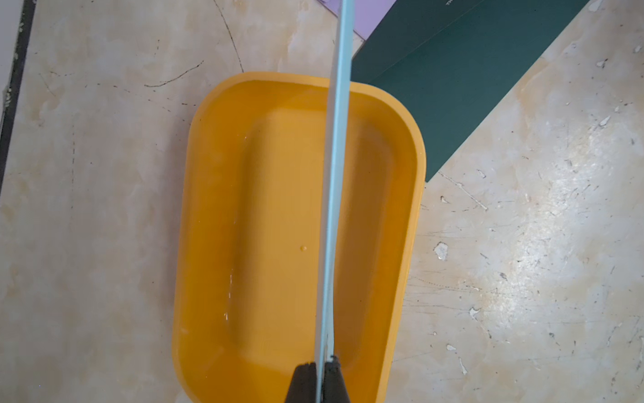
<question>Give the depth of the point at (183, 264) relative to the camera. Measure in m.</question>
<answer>0.224 metres.</answer>
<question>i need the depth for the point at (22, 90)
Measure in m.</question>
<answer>0.307 metres.</answer>
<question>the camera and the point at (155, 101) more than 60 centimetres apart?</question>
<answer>No.</answer>
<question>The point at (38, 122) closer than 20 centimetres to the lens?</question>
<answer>No.</answer>
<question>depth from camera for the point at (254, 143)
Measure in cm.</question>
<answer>27.3 centimetres.</answer>
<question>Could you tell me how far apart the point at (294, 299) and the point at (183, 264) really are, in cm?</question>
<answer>10.5 centimetres.</answer>
